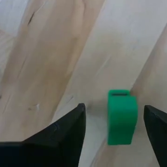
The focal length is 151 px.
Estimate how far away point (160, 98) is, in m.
0.12
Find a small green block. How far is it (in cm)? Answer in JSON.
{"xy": [121, 115], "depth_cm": 9.9}
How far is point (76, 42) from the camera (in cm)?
11.0
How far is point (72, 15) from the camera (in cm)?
10.6
